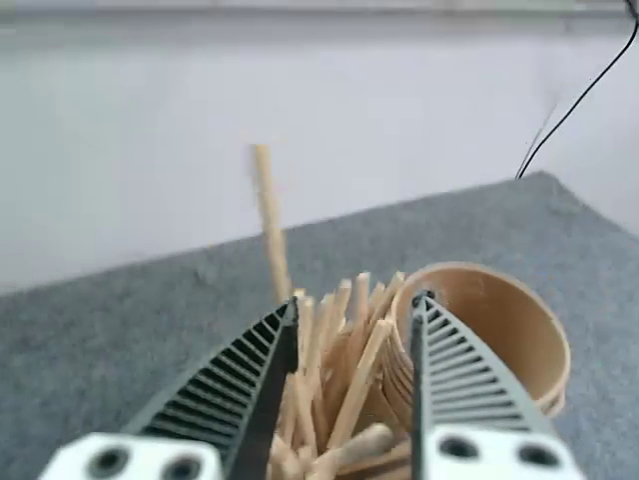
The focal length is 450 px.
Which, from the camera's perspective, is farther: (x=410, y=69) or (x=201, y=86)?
(x=410, y=69)

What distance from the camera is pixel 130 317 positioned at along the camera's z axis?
1.379ft

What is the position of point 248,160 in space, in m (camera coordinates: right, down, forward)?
(-0.071, -0.081, 0.458)

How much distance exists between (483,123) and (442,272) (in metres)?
0.42

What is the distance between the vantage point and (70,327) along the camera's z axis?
16.02 inches

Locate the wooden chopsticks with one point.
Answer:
(335,374)

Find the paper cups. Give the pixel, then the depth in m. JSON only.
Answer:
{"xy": [503, 320], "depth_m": 0.224}

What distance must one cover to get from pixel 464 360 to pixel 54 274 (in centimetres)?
44.7

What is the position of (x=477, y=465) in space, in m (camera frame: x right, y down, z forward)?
(0.025, 0.035, 0.071)

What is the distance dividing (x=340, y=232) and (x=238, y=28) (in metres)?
0.25

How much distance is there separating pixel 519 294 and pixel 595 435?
0.776ft

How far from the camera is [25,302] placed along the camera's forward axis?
425mm

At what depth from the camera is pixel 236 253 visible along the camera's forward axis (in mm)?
497

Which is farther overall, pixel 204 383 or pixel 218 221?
pixel 218 221

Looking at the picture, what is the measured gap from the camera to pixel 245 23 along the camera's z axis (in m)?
0.37

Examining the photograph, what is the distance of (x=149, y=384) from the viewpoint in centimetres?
36.9

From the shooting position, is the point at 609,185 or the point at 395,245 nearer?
the point at 395,245

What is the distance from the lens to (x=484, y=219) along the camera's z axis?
23.12 inches

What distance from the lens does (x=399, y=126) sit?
1.706ft
